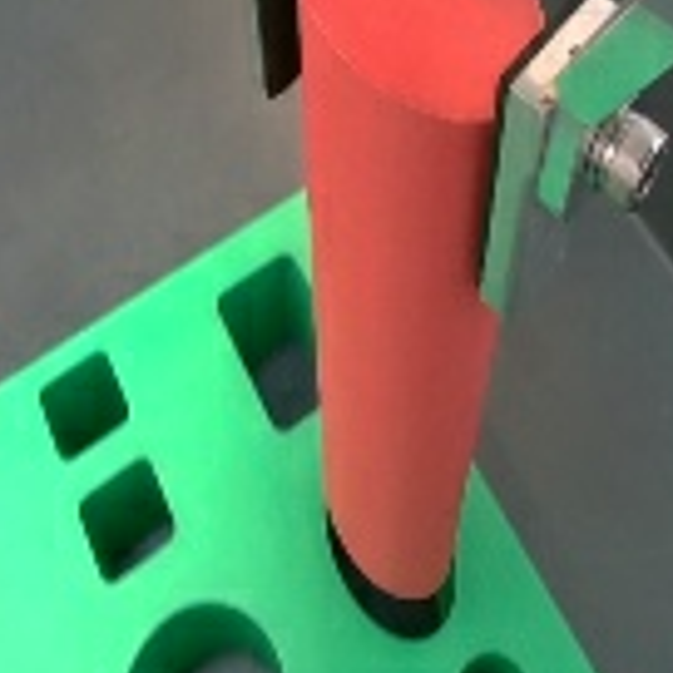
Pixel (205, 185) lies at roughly 15 inches from the camera.
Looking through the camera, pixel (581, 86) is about 4 inches away.
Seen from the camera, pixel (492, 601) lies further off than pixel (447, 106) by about 5 inches.
